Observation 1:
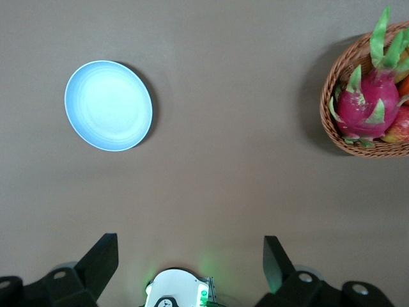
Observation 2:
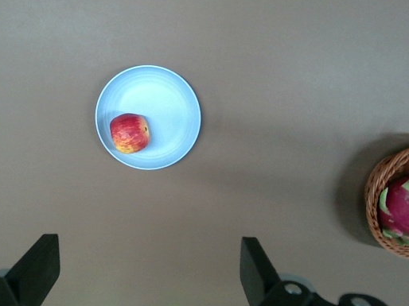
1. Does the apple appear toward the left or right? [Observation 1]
right
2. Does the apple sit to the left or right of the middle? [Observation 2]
left
